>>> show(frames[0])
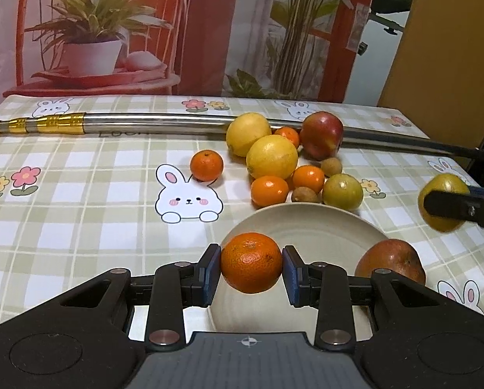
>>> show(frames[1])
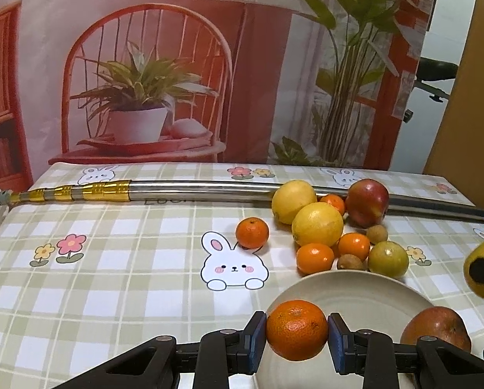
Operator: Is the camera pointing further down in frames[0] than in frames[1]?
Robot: yes
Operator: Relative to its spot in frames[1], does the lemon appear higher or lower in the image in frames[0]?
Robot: higher
